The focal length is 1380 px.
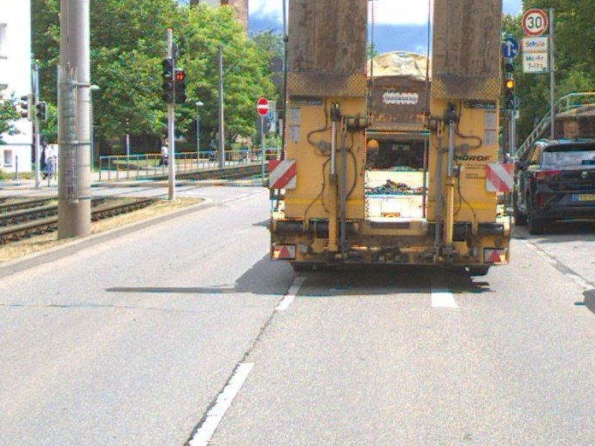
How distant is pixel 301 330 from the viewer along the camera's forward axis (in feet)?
37.6

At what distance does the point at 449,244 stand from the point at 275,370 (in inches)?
193

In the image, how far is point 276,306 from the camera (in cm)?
1324

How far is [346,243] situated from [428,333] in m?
3.15

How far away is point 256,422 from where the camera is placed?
7786mm

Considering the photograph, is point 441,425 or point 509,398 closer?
point 441,425

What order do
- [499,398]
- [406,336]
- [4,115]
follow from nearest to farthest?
[499,398], [406,336], [4,115]

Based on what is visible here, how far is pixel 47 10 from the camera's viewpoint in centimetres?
7404

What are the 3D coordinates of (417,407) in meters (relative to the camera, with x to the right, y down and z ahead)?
(0.71, 1.03, 8.17)

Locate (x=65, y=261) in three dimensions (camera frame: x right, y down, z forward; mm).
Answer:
(-2881, 454, 17583)

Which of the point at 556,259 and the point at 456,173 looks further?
the point at 556,259

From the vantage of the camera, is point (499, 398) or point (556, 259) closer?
point (499, 398)

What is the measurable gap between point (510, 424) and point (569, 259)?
10.9 m

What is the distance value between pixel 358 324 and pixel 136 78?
62.1 m

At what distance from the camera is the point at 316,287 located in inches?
578

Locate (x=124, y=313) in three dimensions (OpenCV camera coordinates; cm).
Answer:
(-153, 76, 1247)

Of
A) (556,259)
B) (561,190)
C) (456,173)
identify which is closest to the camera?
(456,173)

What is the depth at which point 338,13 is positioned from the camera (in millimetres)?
14223

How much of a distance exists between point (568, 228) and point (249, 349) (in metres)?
14.8

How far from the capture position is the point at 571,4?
33565mm

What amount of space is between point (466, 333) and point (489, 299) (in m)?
2.48

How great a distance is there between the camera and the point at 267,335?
36.6ft

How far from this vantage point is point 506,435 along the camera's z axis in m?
7.33
